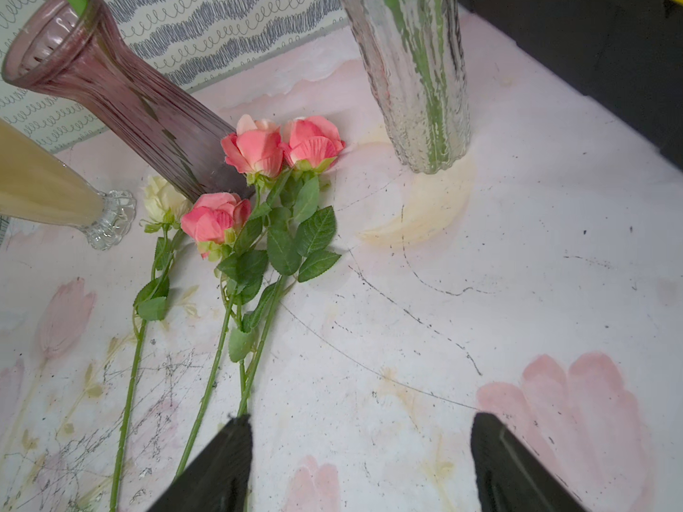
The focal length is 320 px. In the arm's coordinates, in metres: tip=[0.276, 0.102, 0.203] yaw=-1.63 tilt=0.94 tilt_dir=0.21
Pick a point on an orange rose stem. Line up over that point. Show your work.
Orange rose stem: pixel (227, 305)
Going straight down, the gripper lands at: (440, 417)
Gap right in the picture ≈ -0.212 m
Gap up in the picture ≈ 0.099 m
Picture right, in the arm's axes = (cos(yaw), sin(yaw)) = (cos(-1.63), sin(-1.63)) = (-0.059, -0.998)
Picture up, in the arm's axes = (-sin(yaw), cos(yaw)) = (0.998, -0.059)
Move = gap right × picture right + gap up × picture up = -0.212 × (-0.059, -0.998) + 0.099 × (0.998, -0.059) = (0.111, 0.206) m
New position = tip + move = (0.276, 0.102) + (0.111, 0.206) = (0.387, 0.308) m
Distance to move = √(0.111² + 0.206²) = 0.234 m
Lined up before moving (within 0.02 m)? 0.234 ≥ 0.02, so no
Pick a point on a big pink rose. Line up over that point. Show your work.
Big pink rose: pixel (313, 144)
Going straight down, the gripper lands at: (440, 417)
Gap right in the picture ≈ -0.106 m
Gap up in the picture ≈ 0.251 m
Picture right, in the arm's axes = (cos(yaw), sin(yaw)) = (cos(-1.63), sin(-1.63)) = (-0.059, -0.998)
Picture up, in the arm's axes = (-sin(yaw), cos(yaw)) = (0.998, -0.059)
Move = gap right × picture right + gap up × picture up = -0.106 × (-0.059, -0.998) + 0.251 × (0.998, -0.059) = (0.257, 0.091) m
New position = tip + move = (0.276, 0.102) + (0.257, 0.091) = (0.533, 0.193) m
Distance to move = √(0.257² + 0.091²) = 0.273 m
Lined up before moving (within 0.02 m)? 0.273 ≥ 0.02, so no
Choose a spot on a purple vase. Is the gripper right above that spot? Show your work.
Purple vase: pixel (69, 57)
Going straight down, the gripper lands at: (440, 417)
Gap right in the picture ≈ -0.214 m
Gap up in the picture ≈ 0.218 m
Picture right, in the arm's axes = (cos(yaw), sin(yaw)) = (cos(-1.63), sin(-1.63)) = (-0.059, -0.998)
Picture up, in the arm's axes = (-sin(yaw), cos(yaw)) = (0.998, -0.059)
Move = gap right × picture right + gap up × picture up = -0.214 × (-0.059, -0.998) + 0.218 × (0.998, -0.059) = (0.230, 0.201) m
New position = tip + move = (0.276, 0.102) + (0.230, 0.201) = (0.506, 0.303) m
Distance to move = √(0.230² + 0.201²) = 0.305 m
Lined up (within 0.02 m)? 0.305 ≥ 0.02, so no
